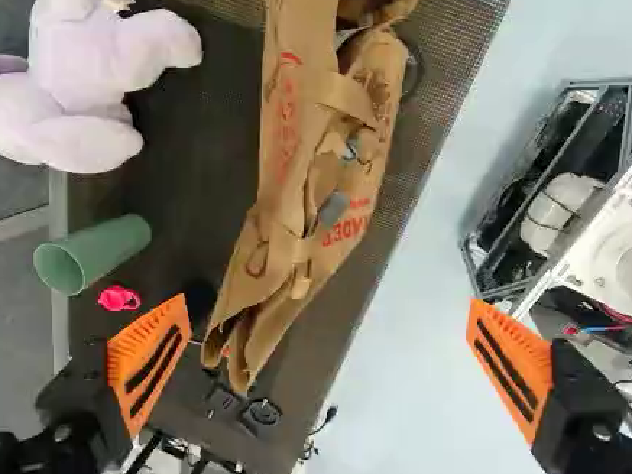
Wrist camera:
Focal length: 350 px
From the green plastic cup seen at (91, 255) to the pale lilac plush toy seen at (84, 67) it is 26.6cm.
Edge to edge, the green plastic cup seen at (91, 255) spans 8.2cm.
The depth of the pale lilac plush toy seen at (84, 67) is 43.0cm.
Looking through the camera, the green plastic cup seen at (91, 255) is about 52.4cm away.
